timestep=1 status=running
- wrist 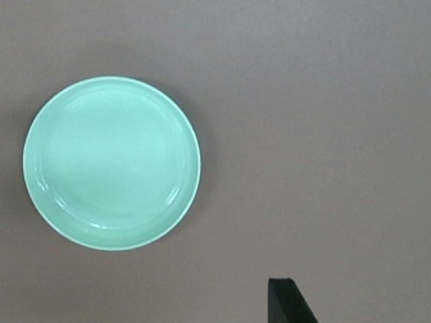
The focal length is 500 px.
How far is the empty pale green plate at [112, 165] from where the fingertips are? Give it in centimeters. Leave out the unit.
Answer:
41.4
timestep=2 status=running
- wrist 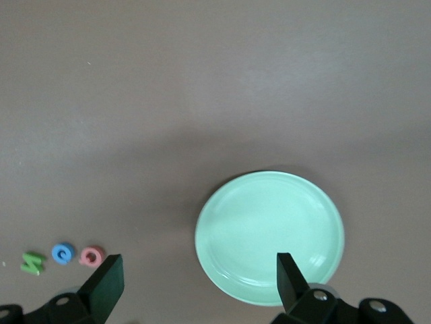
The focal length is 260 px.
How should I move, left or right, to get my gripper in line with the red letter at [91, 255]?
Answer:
left
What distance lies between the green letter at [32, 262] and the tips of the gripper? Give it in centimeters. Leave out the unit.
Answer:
38.7
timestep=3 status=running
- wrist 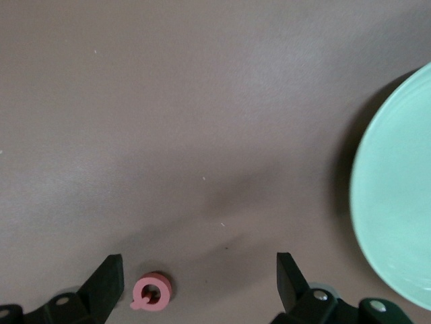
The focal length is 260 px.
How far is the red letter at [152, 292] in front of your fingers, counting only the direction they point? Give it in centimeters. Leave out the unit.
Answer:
6.2
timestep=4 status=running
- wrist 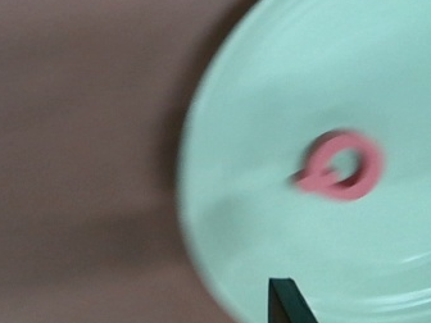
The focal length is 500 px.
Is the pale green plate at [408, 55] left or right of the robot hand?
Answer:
right
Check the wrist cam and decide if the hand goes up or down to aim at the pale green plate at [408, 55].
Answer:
up
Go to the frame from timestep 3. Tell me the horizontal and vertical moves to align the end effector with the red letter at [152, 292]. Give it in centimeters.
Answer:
left by 4.6, down by 6.4
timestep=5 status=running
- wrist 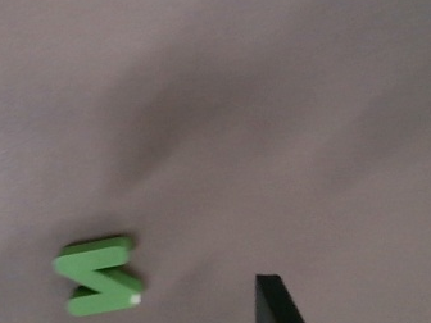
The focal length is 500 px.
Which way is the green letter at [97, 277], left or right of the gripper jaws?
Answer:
left
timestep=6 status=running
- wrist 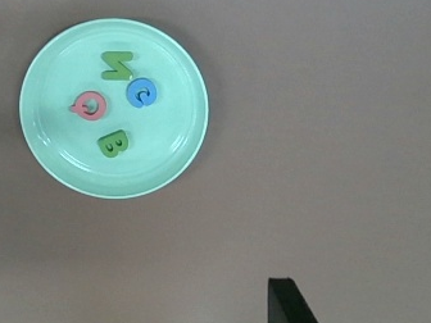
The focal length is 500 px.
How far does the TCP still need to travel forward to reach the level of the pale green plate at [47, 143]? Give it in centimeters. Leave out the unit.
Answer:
38.4
